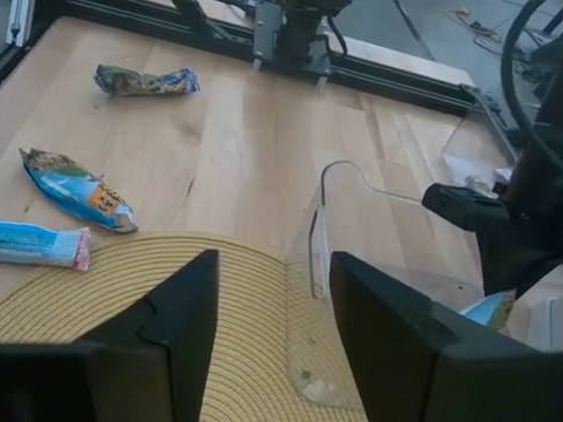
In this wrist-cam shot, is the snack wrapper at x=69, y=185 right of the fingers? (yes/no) no
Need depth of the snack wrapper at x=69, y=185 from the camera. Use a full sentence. Along the camera's viewing axis, the snack wrapper at x=69, y=185 is 33.6 centimetres out.
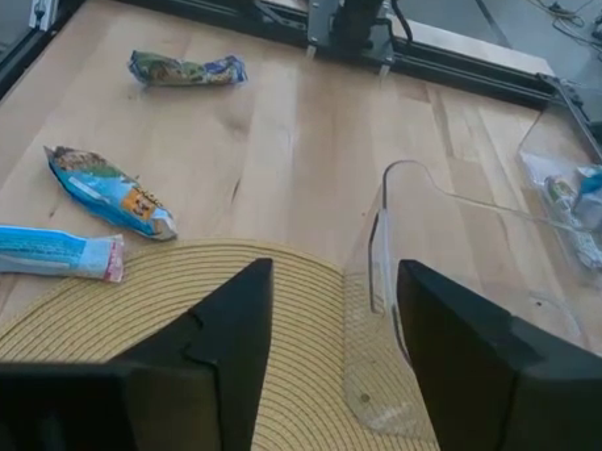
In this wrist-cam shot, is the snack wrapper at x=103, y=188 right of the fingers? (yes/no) no
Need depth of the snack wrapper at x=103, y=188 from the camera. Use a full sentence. Along the camera's viewing axis, the snack wrapper at x=103, y=188 is 33.4 centimetres out.
